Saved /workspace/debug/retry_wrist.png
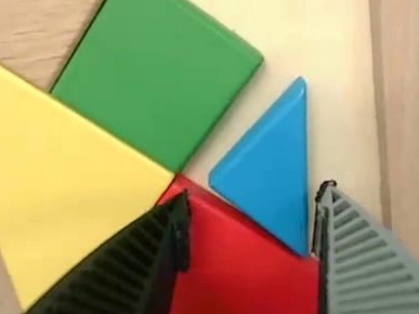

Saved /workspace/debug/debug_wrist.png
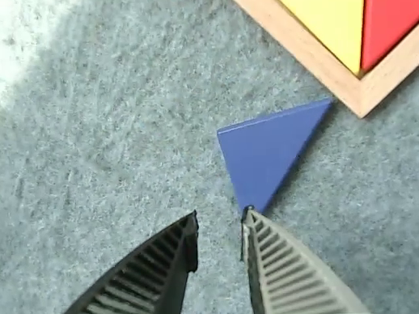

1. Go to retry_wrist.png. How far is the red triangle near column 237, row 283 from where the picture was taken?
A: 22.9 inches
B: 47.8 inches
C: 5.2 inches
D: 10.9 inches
C
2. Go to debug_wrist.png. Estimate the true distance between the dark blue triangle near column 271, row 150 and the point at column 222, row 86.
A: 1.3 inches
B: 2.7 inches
A
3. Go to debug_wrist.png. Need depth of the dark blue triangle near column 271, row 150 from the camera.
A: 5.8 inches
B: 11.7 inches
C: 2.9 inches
A
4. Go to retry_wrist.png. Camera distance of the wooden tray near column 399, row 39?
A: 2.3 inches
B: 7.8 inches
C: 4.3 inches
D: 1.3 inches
C
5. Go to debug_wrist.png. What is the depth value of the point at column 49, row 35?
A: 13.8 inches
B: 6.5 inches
B
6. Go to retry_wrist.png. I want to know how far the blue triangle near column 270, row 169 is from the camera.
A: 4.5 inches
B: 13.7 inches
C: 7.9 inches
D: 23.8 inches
A
